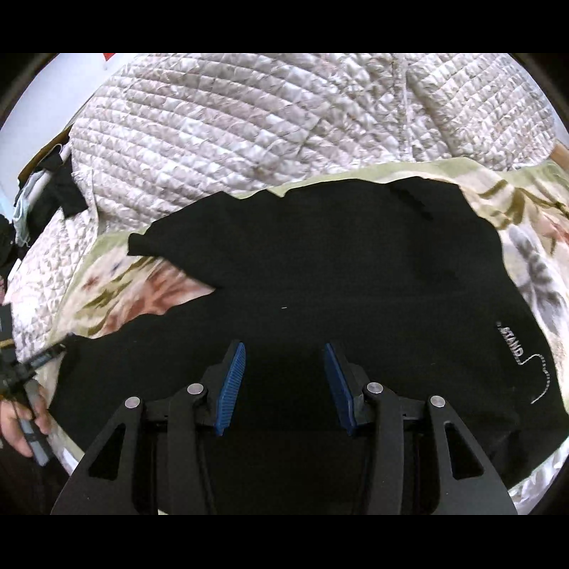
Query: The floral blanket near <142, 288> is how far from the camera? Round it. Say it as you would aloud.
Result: twenty-seven centimetres
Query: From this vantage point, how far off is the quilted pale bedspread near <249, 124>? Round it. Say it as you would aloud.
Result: thirty-two centimetres
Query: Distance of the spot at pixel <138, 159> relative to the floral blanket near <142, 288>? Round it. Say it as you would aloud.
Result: thirty-three centimetres
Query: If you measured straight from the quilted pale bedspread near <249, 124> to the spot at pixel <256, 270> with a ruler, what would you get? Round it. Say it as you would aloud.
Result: thirty-one centimetres
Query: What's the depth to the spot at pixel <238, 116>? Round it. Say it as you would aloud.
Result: thirty-one centimetres
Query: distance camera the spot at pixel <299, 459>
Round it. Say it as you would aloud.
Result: eleven centimetres
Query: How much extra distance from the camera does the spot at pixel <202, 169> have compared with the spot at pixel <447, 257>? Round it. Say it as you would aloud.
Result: twenty-one centimetres
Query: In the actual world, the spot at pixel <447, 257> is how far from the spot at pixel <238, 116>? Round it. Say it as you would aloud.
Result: forty-one centimetres
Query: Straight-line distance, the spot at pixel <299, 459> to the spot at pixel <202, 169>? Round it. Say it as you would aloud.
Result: forty-eight centimetres
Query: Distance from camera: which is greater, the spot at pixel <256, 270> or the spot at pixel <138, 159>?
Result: the spot at pixel <138, 159>
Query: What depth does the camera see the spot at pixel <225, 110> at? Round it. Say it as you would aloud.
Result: thirty centimetres
